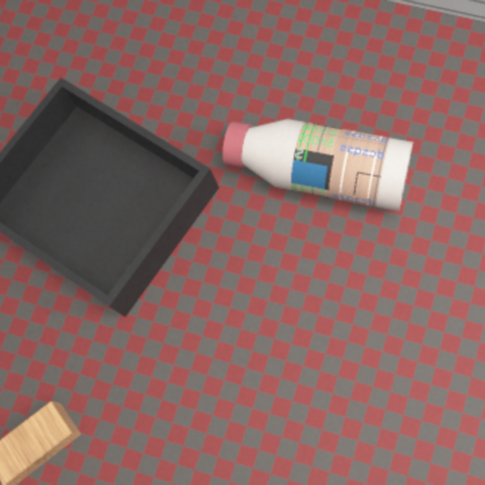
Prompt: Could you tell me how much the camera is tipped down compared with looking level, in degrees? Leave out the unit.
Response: 71

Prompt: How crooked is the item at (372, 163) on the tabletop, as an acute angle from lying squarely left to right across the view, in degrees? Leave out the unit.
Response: 15

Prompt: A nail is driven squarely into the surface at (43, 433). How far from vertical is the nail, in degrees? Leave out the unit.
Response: 0

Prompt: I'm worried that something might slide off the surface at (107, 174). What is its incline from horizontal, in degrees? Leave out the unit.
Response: 0

